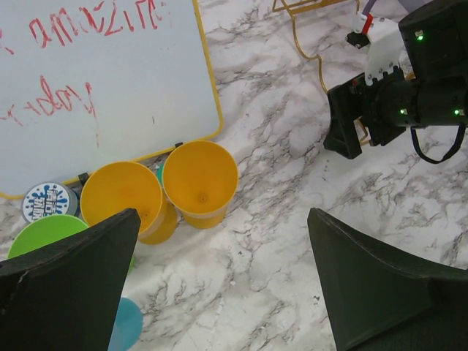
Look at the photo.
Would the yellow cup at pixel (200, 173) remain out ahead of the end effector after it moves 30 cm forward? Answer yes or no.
No

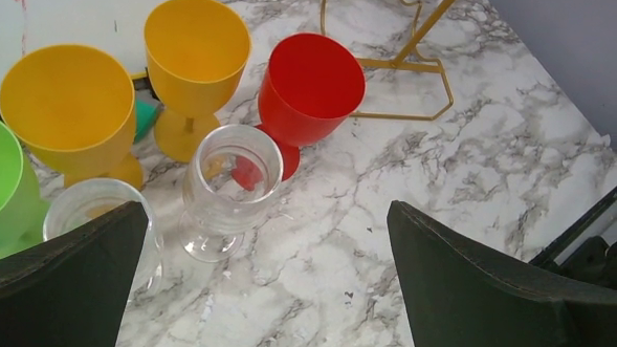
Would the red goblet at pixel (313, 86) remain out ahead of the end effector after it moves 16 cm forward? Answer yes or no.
Yes

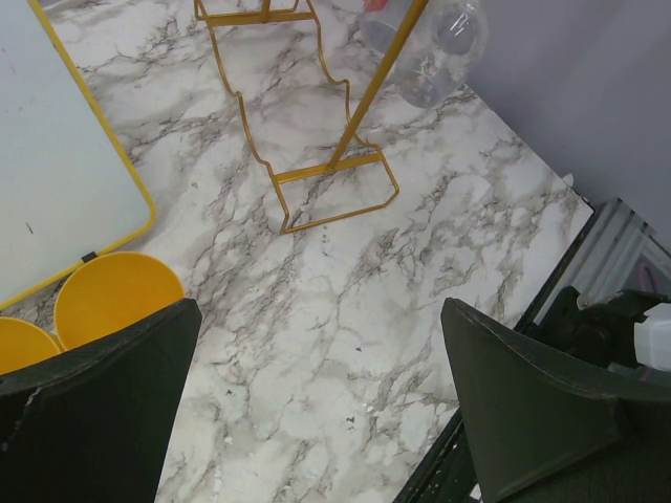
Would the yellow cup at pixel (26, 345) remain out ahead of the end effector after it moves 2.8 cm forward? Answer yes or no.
Yes

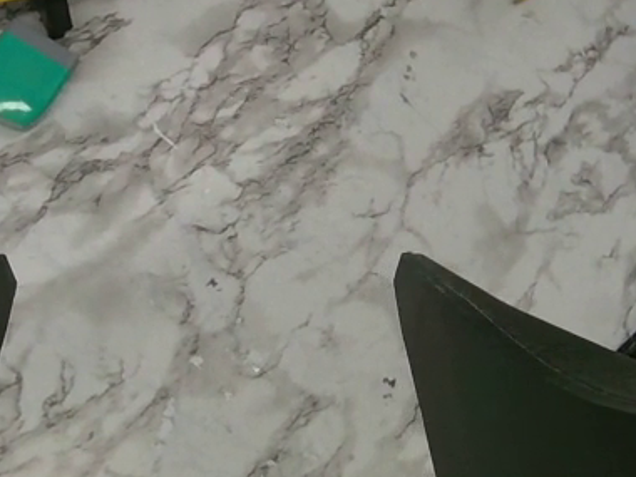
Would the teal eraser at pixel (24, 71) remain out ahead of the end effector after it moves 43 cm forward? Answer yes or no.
No

